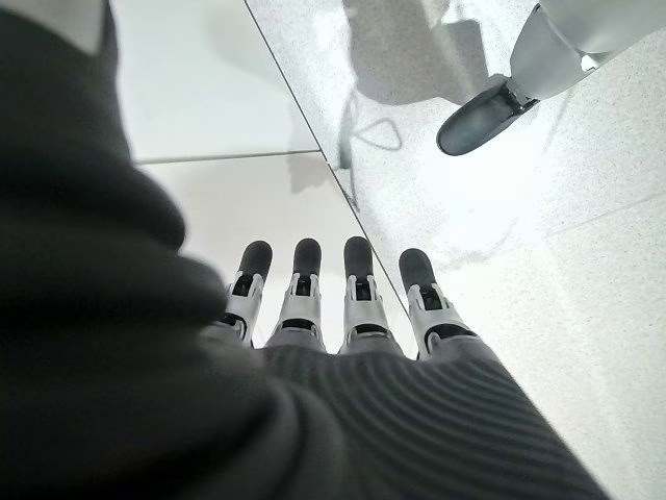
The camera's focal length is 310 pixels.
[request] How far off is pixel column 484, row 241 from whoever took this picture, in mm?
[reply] The depth is 518 millimetres.
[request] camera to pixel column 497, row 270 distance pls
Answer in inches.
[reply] About 20.7 inches from the camera.
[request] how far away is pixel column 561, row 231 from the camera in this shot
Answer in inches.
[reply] 19.0 inches, roughly.
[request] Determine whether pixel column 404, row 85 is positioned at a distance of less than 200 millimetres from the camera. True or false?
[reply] false
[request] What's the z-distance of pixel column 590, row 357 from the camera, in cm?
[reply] Around 52.1 centimetres.
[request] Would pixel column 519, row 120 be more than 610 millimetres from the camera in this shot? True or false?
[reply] false
